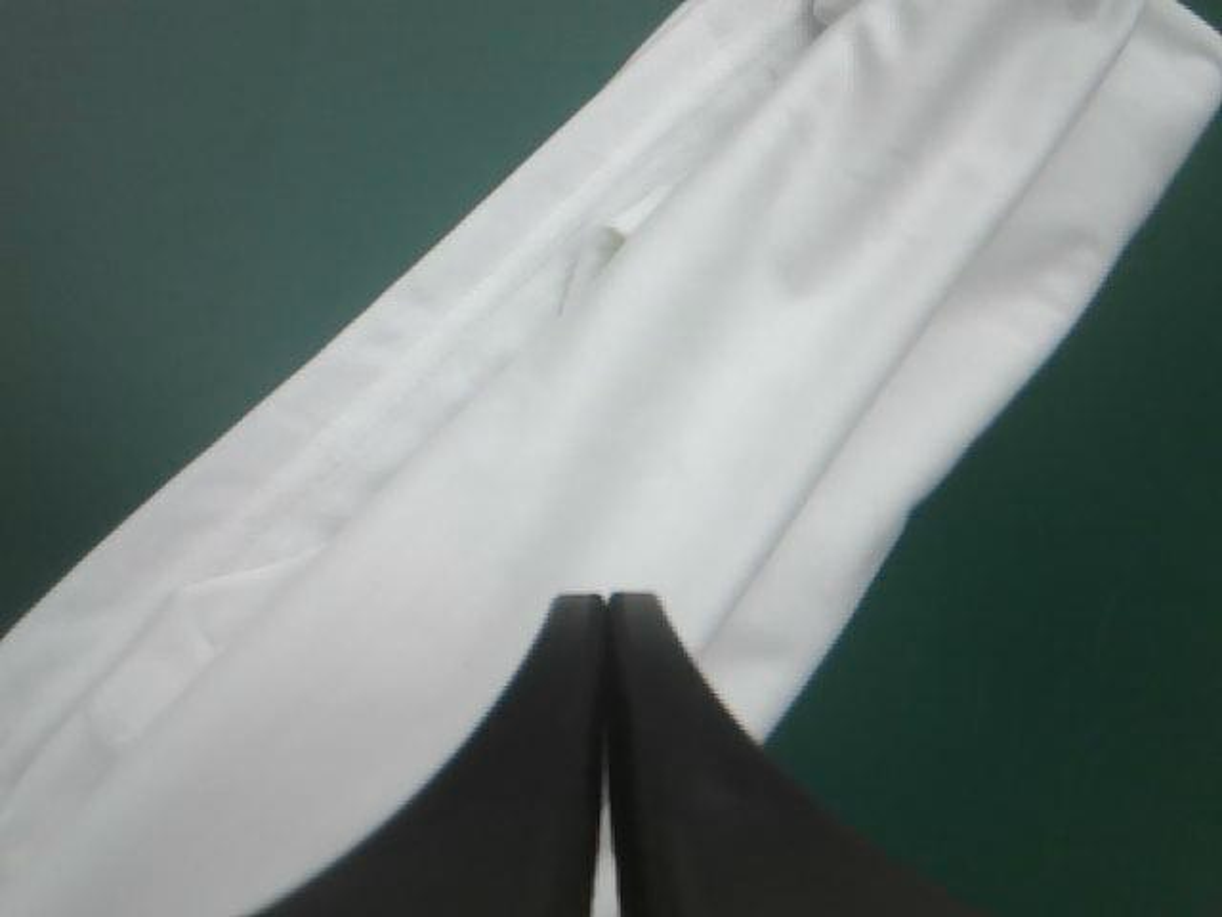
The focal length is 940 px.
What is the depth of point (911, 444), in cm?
27.0
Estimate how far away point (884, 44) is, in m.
0.283
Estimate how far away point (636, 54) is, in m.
0.264
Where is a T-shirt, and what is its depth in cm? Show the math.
Location: (631, 365)
Endpoints: (417, 266), (803, 684)
Size in pixels = √((803 − 417)² + (684 − 266)²) = 569 px
Real size ≈ 14.6 cm
Depth = focal length × real size / size in pixels = 940 × 14.6 / 569 = 24.1 cm
